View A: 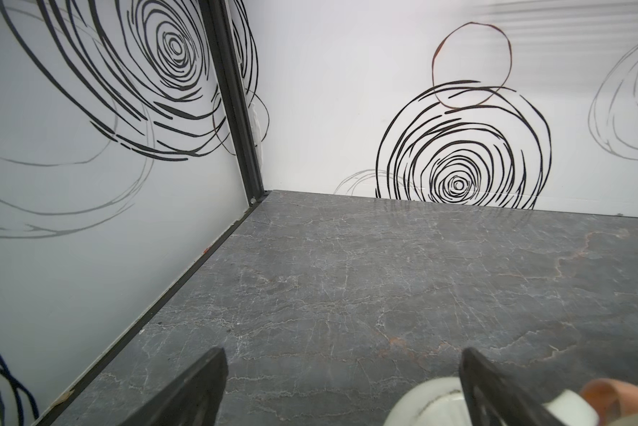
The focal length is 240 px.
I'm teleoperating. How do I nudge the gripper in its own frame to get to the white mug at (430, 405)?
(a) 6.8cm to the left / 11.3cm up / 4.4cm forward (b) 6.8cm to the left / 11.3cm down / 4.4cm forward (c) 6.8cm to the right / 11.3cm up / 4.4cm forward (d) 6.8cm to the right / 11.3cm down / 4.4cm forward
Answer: (d)
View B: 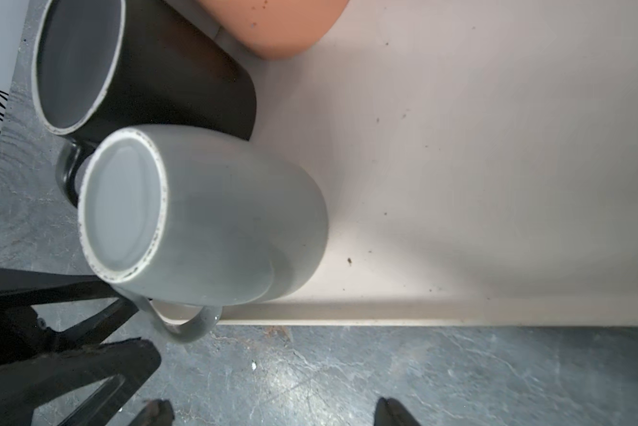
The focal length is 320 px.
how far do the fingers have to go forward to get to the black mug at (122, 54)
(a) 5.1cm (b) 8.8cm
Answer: (b)
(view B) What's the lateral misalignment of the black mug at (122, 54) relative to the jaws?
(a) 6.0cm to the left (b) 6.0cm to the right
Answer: (a)
